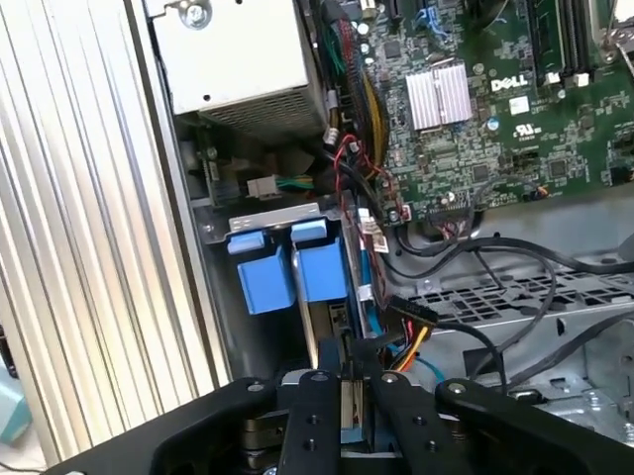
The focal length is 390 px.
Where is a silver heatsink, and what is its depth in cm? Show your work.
Location: (439, 91)
Endpoints: (410, 102), (467, 91)
Apparent size = sqrt((467 - 410)^2 + (102 - 91)^2) = 58 px
True size: about 4.3 cm
Distance = focal length * true size / apparent size = 390 * 4.3 / 58 = 28.9 cm
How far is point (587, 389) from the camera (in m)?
0.231
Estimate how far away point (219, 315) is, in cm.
19.2
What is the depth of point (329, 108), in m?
0.310
